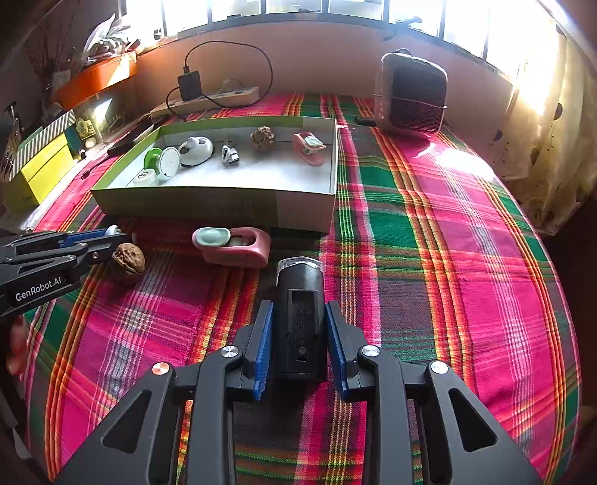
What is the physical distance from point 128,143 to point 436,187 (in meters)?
0.459

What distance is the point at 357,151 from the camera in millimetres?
250

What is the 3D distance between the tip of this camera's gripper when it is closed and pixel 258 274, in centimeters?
3.6

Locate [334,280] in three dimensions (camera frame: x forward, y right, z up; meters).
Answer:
(0.141, 0.023, -0.019)

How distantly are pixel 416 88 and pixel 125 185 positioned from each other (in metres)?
0.397

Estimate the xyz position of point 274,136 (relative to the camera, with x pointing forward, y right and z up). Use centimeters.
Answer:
(24.8, -2.6, 13.4)

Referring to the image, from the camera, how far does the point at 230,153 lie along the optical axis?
22.2cm

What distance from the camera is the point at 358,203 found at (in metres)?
0.184

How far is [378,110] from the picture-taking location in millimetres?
275

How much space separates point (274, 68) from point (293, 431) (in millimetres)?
612

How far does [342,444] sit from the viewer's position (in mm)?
81

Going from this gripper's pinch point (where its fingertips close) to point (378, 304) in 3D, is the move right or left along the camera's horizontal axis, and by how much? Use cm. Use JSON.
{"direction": "right", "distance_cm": 4.8}

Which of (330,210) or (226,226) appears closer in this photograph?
(330,210)

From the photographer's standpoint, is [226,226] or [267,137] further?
[267,137]

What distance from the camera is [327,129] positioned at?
0.233 m

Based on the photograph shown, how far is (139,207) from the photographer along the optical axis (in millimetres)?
169

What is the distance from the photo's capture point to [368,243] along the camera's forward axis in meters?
0.158

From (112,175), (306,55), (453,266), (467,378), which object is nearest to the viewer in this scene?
(467,378)

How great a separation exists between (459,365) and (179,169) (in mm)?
311

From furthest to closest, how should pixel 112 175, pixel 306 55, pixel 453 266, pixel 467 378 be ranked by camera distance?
pixel 306 55 → pixel 112 175 → pixel 453 266 → pixel 467 378

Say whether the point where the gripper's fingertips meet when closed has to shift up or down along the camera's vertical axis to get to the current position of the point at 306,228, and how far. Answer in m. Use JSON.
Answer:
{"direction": "up", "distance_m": 0.052}

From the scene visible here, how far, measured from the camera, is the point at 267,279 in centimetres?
14.2

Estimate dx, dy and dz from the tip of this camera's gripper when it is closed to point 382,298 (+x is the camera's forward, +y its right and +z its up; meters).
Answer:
(0.003, 0.051, 0.007)

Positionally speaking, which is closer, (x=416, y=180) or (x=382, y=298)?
(x=382, y=298)

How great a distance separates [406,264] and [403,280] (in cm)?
1.4

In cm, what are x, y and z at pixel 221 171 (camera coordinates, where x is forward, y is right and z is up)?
(21.7, -7.7, 8.1)

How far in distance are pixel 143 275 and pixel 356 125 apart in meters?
0.343
